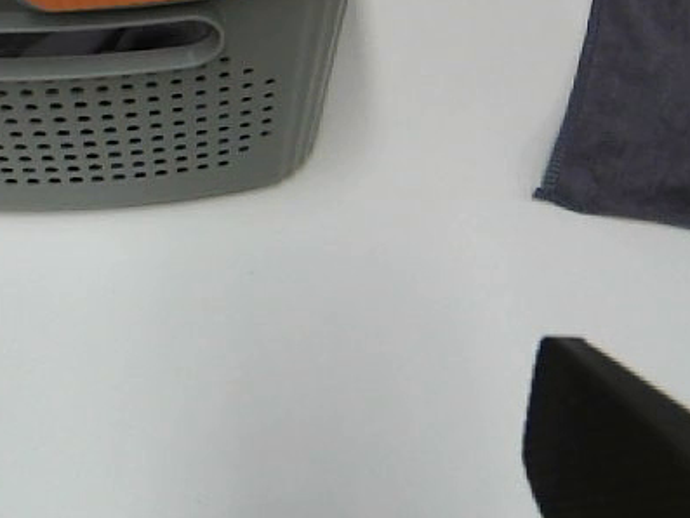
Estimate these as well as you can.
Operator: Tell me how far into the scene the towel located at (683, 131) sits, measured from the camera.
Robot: Looks like 48.7 centimeters.
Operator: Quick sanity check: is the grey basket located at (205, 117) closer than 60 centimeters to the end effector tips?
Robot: yes
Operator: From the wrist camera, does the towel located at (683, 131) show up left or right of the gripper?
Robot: Right, judging by the image.
